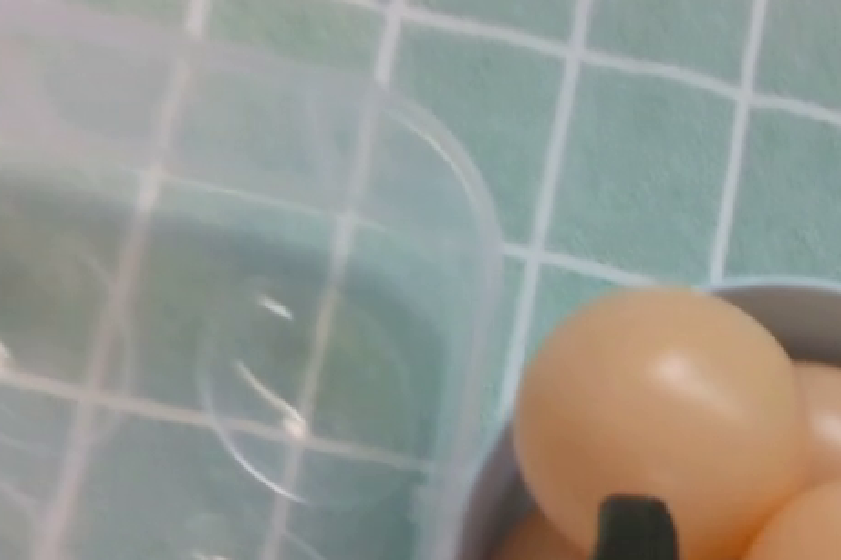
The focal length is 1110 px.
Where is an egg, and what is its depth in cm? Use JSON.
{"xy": [659, 394], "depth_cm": 14.7}
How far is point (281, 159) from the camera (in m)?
0.23
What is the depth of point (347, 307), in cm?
22.8
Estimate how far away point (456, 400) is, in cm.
22.6
